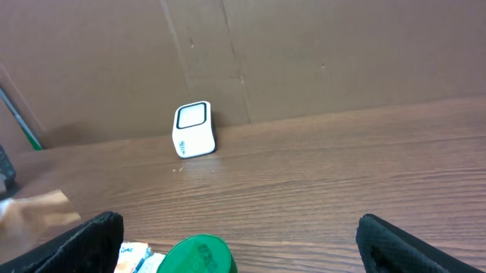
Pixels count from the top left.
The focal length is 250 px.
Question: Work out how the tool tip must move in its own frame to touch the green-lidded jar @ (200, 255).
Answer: Left by 0.034 m, down by 0.102 m and forward by 0.070 m.

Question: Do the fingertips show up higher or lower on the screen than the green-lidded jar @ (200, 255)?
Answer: Higher.

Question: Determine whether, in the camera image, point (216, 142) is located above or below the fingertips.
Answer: Above.

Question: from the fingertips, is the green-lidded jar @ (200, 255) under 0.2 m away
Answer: Yes.

